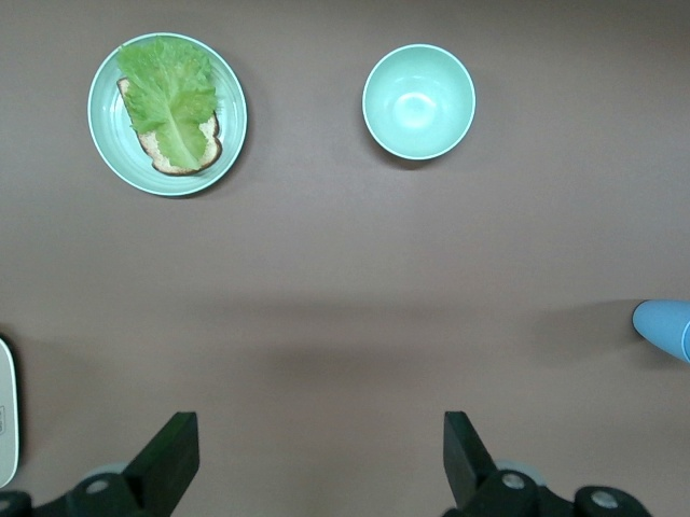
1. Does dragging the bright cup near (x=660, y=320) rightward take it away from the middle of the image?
Yes.
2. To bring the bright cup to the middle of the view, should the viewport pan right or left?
Right.
